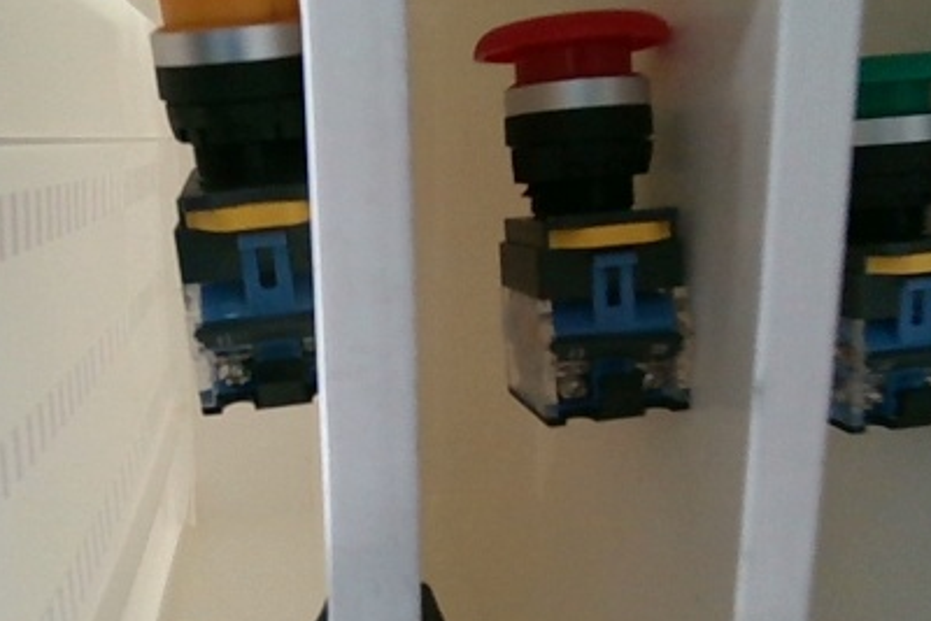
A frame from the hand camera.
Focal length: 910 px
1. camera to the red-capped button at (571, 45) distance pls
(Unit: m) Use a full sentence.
The camera is separated from the red-capped button at (571, 45) by 0.169 m.
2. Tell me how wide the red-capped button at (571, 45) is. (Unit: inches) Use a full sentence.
The width across the red-capped button at (571, 45) works out to 0.5 in.
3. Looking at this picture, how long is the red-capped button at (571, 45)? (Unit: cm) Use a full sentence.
From one end to the other, the red-capped button at (571, 45) is roughly 3.7 cm.
